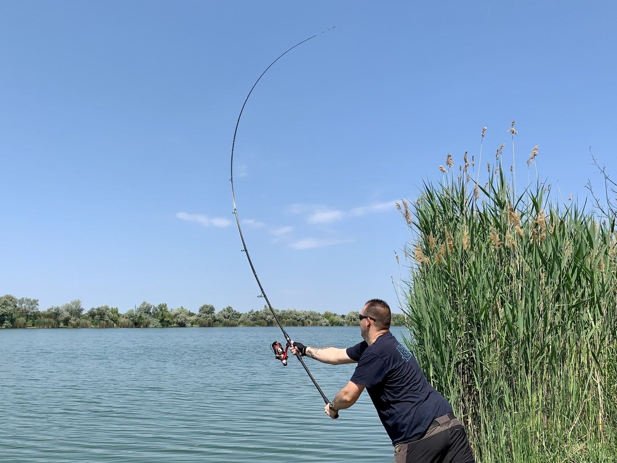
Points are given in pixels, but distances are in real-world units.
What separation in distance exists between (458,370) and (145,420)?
31.9 feet

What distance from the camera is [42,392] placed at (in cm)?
1844

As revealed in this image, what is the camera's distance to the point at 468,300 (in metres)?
6.06

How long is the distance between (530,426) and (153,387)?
16.5 m

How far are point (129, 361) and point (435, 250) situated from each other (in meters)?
27.9

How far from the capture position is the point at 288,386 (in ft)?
67.2

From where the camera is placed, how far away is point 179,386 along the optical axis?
20.2 m

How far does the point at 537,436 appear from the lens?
5.55 meters

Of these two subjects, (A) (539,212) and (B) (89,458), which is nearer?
(A) (539,212)

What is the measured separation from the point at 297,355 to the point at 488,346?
209 centimetres

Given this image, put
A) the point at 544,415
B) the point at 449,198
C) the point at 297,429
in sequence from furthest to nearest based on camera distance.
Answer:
the point at 297,429
the point at 449,198
the point at 544,415

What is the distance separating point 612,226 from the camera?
24.2 ft

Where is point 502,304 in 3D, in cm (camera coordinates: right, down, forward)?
(208, 78, 618)

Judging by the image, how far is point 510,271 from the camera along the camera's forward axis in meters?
6.31

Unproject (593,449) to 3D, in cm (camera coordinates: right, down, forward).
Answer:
(273, 209, 556)

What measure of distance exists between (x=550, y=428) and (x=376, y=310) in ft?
9.16

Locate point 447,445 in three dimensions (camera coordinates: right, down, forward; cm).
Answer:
(94, 145, 391)

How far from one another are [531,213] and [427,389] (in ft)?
12.0

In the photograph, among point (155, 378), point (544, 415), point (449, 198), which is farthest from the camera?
point (155, 378)

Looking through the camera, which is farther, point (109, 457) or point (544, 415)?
point (109, 457)

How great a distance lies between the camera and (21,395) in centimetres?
1771

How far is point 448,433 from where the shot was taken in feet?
12.8
